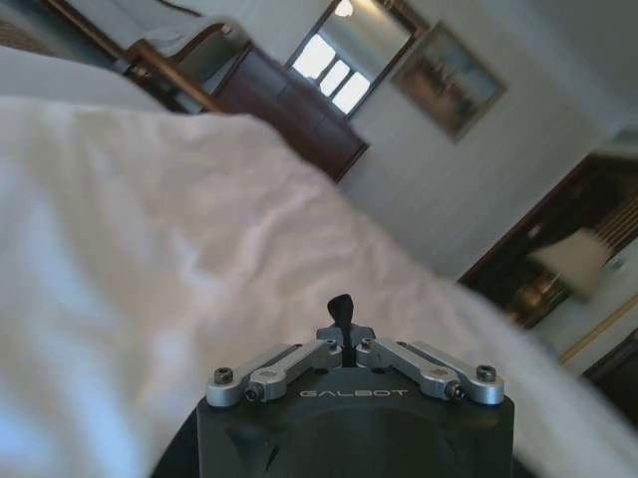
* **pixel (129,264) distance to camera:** 0.3 m
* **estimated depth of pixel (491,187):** 3.5 m
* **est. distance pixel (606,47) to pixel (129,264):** 3.6 m
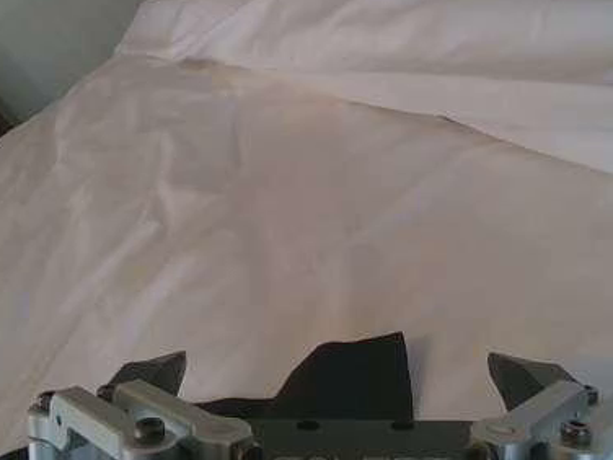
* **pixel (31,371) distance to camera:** 0.5 m
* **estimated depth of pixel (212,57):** 0.9 m
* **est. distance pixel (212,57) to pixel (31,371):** 0.5 m
